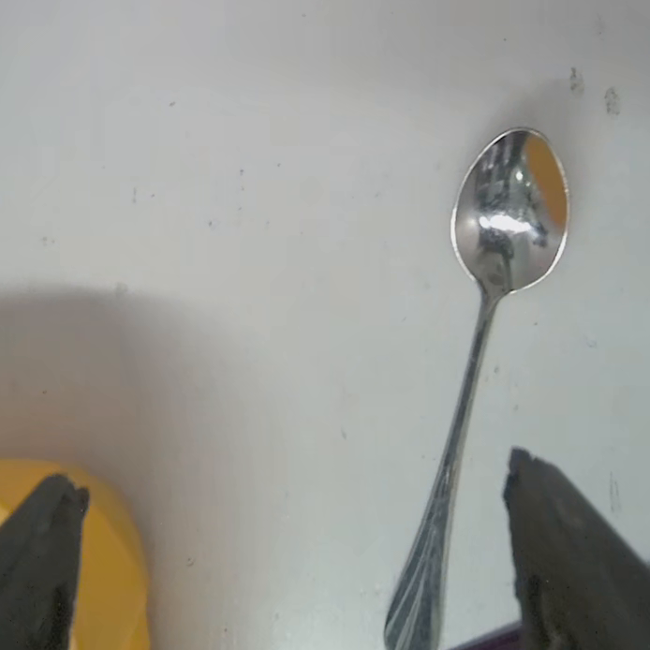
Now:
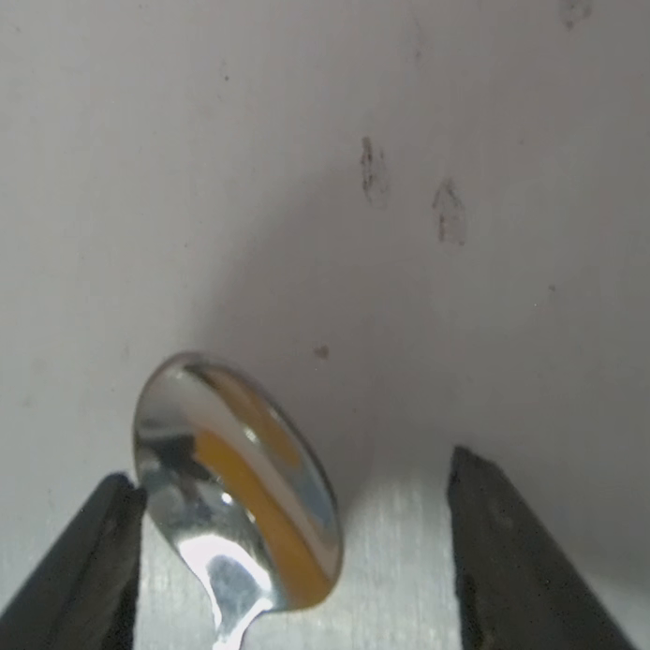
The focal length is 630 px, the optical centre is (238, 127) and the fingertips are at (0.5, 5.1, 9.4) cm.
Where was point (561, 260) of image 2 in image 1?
out of view
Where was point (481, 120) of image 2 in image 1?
[628, 62]
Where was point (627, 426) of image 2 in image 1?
out of view
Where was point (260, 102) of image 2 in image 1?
[520, 50]
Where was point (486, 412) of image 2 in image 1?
[627, 190]
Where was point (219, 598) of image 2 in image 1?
[483, 288]
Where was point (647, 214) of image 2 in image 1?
out of view
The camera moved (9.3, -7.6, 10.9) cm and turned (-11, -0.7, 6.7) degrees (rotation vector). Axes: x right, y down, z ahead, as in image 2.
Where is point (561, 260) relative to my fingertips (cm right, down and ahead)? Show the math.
Match in image 1: out of view, so can't triangulate
Depth ≈ 9.1 cm
Right of the camera = (x - centre x) * depth / focal length = (561 - 238) * 9.1 / 630 = 4.7 cm
Down from the camera = (y - centre y) * depth / focal length = (260 - 127) * 9.1 / 630 = 1.9 cm
Offset = (right, down, depth) - fingertips = (4.7, 1.9, 9.1) - (0.5, 5.1, 9.4) = (4.2, -3.2, -0.3) cm
If I closed now, would that point be between the fingertips? no
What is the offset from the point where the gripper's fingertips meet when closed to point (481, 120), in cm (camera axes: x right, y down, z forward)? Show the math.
Match in image 1: (628, 62)
Lens distortion: small
Without the rotation = (628, 62) rotated by (11, 0.7, -6.7) degrees = (639, -114)
Shift in y = -114 - 120 = -234 px
Pixels from centre = -114 - 127 = -241 px
Depth = (focal length * move down - pixels from centre * move ahead) / shift = (630 * (-7.6) - (-241) * 10.9) / (-234) = (-4788 - (-2626.9)) / (-234) = -2161.1 / (-234) = 9.2 cm
Right of the camera = (x - centre x) * depth / focal length = (481 - 238) * 9.2 / 630 = 3.5 cm
Down from the camera = (y - centre y) * depth / focal length = (120 - 127) * 9.2 / 630 = -0.1 cm
Offset = (right, down, depth) - fingertips = (3.5, -0.1, 9.2) - (0.5, 5.1, 9.4) = (3.0, -5.2, -0.2) cm
If I closed now, would that point be between the fingertips? no
